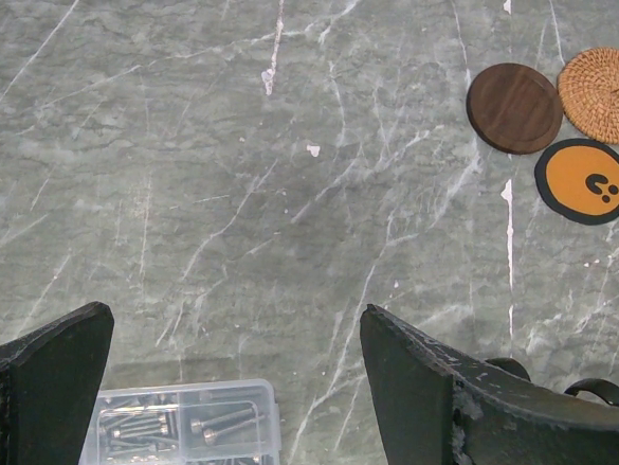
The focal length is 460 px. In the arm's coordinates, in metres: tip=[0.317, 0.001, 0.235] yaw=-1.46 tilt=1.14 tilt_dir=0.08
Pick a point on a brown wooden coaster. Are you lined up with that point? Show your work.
Brown wooden coaster: pixel (512, 101)
Going straight down, the gripper lands at: (223, 347)
Error right in the image ≈ 0.259 m
Error up in the image ≈ 0.227 m
Image right, in the arm's axes = (cos(yaw), sin(yaw)) = (cos(-1.46), sin(-1.46)) = (0.111, -0.994)
Image up, in the arm's axes = (-sin(yaw), cos(yaw)) = (0.994, 0.111)
Move = error right · image right + error up · image up = 0.259 · (0.111, -0.994) + 0.227 · (0.994, 0.111) = (0.254, -0.232) m
New position = tip + move = (0.317, 0.001) + (0.254, -0.232) = (0.571, -0.231) m
Length of the move = √(0.254² + (-0.232)²) = 0.344 m
Lined up (within 0.02 m)? 0.344 ≥ 0.02, so no
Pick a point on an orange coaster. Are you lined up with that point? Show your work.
Orange coaster: pixel (584, 175)
Going straight down, the gripper lands at: (223, 347)
Error right in the image ≈ 0.322 m
Error up in the image ≈ 0.158 m
Image right, in the arm's axes = (cos(yaw), sin(yaw)) = (cos(-1.46), sin(-1.46)) = (0.111, -0.994)
Image up, in the arm's axes = (-sin(yaw), cos(yaw)) = (0.994, 0.111)
Move = error right · image right + error up · image up = 0.322 · (0.111, -0.994) + 0.158 · (0.994, 0.111) = (0.193, -0.303) m
New position = tip + move = (0.317, 0.001) + (0.193, -0.303) = (0.510, -0.302) m
Length of the move = √(0.193² + (-0.303)²) = 0.359 m
Lined up (within 0.02 m)? 0.359 ≥ 0.02, so no
